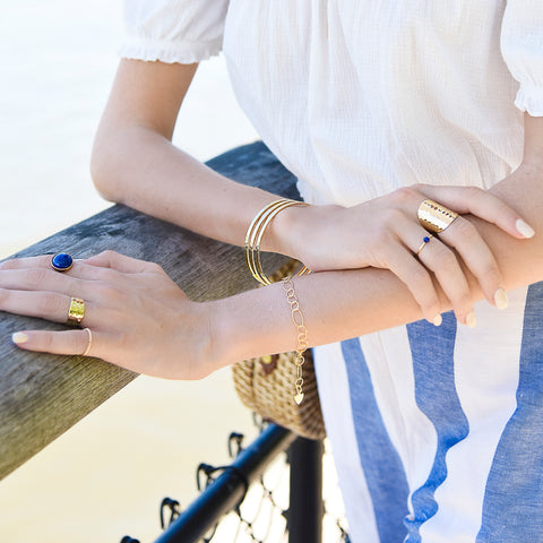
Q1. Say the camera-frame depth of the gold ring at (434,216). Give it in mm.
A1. 686 millimetres

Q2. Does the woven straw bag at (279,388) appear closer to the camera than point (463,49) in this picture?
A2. no

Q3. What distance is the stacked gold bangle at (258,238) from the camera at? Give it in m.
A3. 0.762 metres

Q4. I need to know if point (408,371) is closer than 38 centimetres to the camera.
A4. no

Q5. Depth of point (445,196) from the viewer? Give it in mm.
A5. 691 millimetres

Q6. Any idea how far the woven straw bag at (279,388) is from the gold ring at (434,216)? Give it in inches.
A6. 11.0 inches

